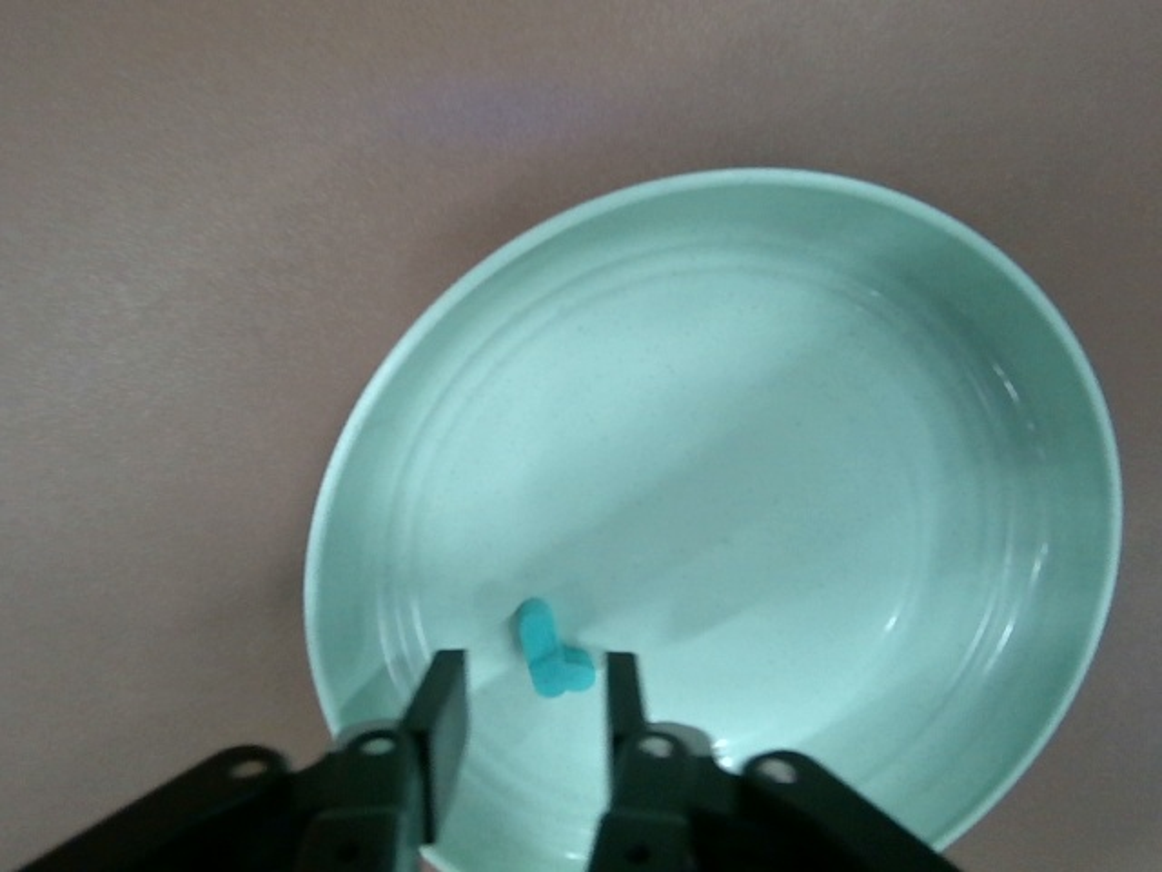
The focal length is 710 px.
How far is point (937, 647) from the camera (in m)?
0.201
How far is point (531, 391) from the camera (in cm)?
16.9
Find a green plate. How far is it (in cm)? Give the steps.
Pixel: (759, 418)
Edge pixels: (310, 541), (1118, 489)
Span in pixels = sqrt((1118 - 310)**2 + (541 - 489)**2) = 810 px
Real span ~ 19.2 cm
Depth = focal length * real span / span in pixels = 710 * 19.2 / 810 = 16.8 cm
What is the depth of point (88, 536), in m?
0.171
